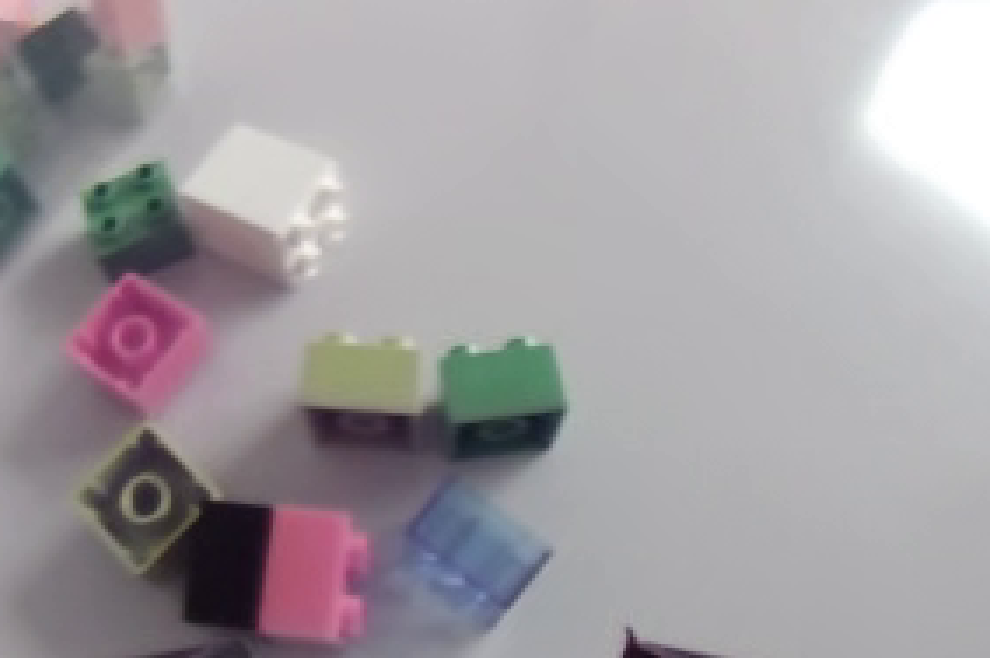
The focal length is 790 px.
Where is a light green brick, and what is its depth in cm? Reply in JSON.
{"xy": [365, 383], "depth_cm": 20.4}
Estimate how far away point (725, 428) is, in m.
0.23
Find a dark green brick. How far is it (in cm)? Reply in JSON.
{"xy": [501, 397], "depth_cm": 20.4}
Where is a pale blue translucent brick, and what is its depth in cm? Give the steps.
Pixel: (474, 547)
Edge pixels: (417, 516), (521, 594)
Apparent size = √((521 - 417)² + (594 - 516)²) = 130 px
Physical size ≈ 3.1 cm
Depth = focal length × physical size / apparent size = 790 × 3.1 / 130 = 18.8 cm
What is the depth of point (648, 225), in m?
0.26
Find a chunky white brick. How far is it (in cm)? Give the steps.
Pixel: (264, 197)
Edge pixels: (235, 265), (292, 144)
Apparent size = √((292 - 235)² + (265 - 144)²) = 134 px
Physical size ≈ 4.2 cm
Depth = focal length × physical size / apparent size = 790 × 4.2 / 134 = 24.8 cm
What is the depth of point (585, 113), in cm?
27.7
